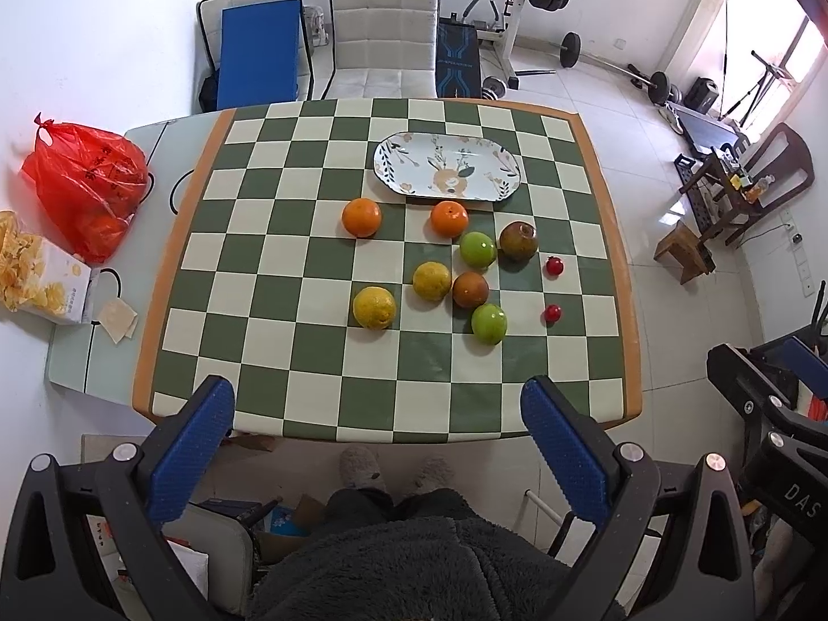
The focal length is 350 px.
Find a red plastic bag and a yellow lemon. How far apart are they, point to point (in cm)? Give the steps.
Red plastic bag: at (89, 177), depth ≈ 47.8 cm
Yellow lemon: at (374, 303), depth ≈ 48.0 cm
Difference across the image ≈ 58.5 cm
Depth difference = 48.0 − 47.8 = 0.2 cm
Distance = √(difference across the image² + depth difference²) = √(58.5² + 0.2²) = 58.5 cm
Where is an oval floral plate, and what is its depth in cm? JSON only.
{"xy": [419, 164], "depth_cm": 63.0}
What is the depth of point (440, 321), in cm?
52.2
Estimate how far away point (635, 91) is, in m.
1.934
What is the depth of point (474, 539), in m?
0.296
